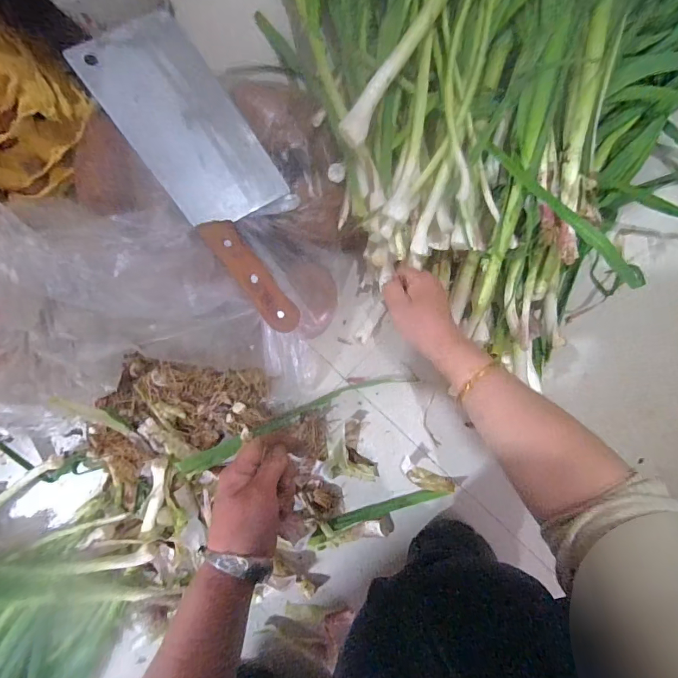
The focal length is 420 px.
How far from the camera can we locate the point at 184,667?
294mm

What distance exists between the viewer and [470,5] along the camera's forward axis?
1.252 ft

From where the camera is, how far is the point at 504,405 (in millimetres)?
339

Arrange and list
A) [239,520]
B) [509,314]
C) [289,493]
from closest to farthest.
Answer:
1. [239,520]
2. [289,493]
3. [509,314]

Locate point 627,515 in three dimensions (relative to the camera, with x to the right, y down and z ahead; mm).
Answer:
(190, 117, 251)

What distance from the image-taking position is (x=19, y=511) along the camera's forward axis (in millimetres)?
619

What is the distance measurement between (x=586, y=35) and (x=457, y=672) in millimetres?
620

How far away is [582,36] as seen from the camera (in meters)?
0.382

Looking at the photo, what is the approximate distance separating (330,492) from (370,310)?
25.6 centimetres

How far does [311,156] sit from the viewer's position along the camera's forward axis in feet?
1.429

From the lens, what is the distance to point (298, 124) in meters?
0.427

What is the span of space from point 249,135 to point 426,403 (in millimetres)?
374

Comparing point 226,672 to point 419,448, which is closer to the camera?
point 226,672

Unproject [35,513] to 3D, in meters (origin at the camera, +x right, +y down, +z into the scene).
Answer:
(-0.408, 0.241, 0.619)

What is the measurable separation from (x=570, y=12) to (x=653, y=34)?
0.501 feet

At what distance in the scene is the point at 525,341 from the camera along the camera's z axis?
0.431m

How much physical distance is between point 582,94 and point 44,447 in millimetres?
769

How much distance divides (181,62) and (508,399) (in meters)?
0.426

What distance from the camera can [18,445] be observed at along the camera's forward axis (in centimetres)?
60.4

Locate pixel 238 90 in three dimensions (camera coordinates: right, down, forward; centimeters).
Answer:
(-9.2, -23.6, 43.2)

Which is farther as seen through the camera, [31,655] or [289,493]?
[31,655]

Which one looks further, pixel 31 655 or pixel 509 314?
pixel 31 655

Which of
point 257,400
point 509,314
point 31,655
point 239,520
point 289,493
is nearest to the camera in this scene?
point 239,520
